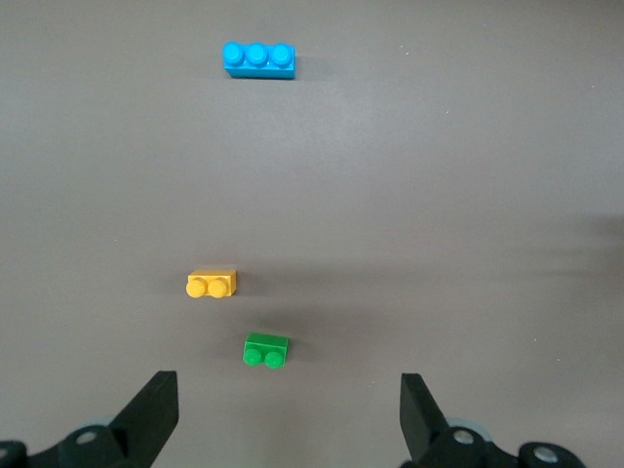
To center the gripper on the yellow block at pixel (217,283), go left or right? Left, that's it.
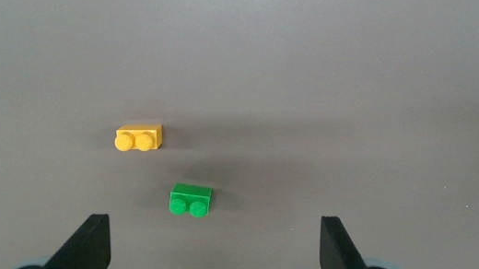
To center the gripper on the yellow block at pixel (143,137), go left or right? Left, that's it.
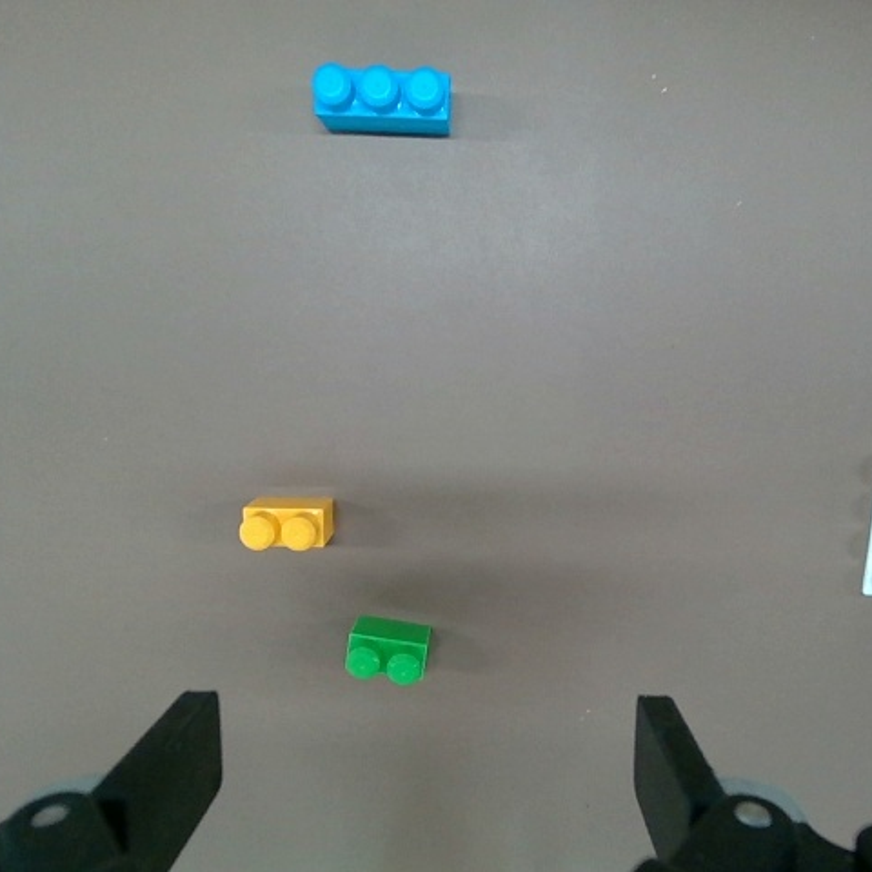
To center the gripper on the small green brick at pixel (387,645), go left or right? Left, that's it.
